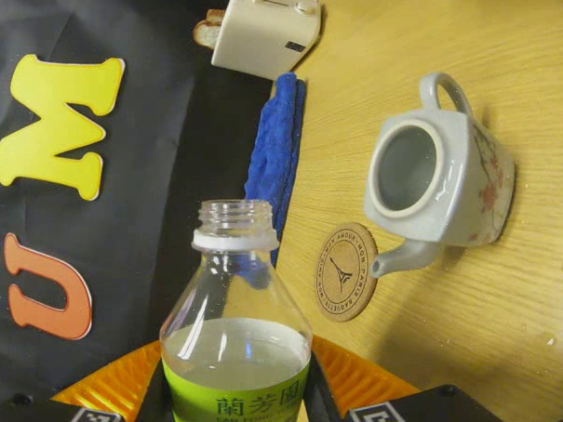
Input: Work out how far point (429, 36) is from the camera's viewpoint.
Output: About 165 millimetres.
Input: I want to know how far point (100, 66) is from the camera.
Output: About 477 millimetres.
Input: Range to point (353, 195)?
Output: About 248 millimetres.
Input: am i right that point (400, 98) is further from camera than point (83, 359)
Return a boolean.
Output: False
Input: Depth order question: does point (305, 186) come after point (212, 354) going away from the camera? Return a boolean.
Output: True
